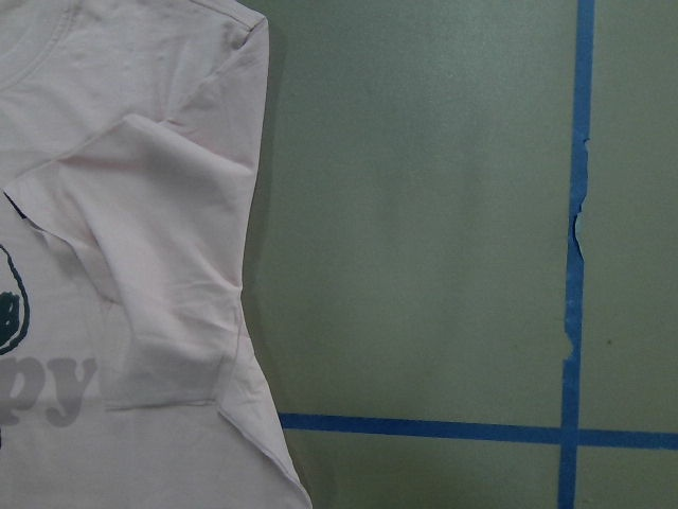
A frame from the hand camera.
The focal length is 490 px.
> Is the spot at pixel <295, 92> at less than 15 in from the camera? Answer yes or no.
yes
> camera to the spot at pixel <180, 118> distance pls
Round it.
around 12 in
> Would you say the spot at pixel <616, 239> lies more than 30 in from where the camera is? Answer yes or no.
no
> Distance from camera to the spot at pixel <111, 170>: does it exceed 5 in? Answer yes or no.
yes
